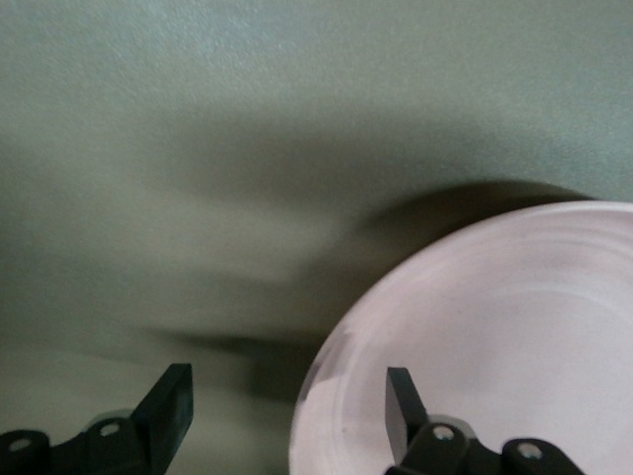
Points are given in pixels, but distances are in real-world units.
| spatial distance pixel (413, 296) to pixel (375, 23) | 0.095 m. |
| distance pixel (369, 222) to pixel (339, 184) | 0.018 m. |
| pixel (485, 289) distance to camera | 0.165 m. |
| more distant of pixel (612, 256) / pixel (375, 23) | Pixel (612, 256). |
